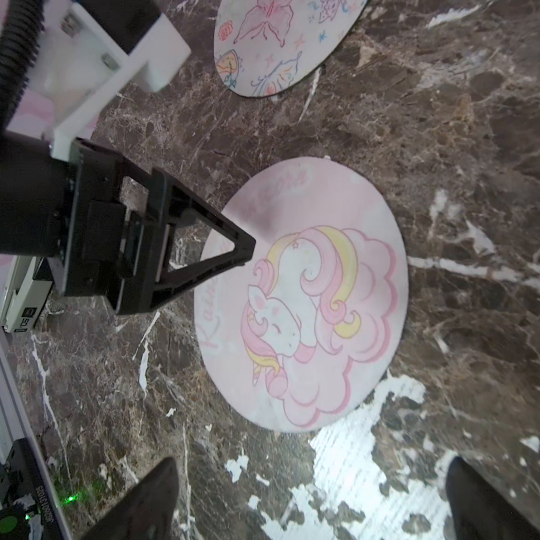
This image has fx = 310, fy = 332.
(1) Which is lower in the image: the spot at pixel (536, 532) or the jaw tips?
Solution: the spot at pixel (536, 532)
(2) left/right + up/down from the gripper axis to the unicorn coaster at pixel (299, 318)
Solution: 0.012 meters left, 0.035 meters down
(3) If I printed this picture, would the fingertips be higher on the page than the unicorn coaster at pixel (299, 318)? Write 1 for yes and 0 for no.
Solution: 0
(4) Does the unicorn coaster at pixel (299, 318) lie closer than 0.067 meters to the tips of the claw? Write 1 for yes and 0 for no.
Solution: 0
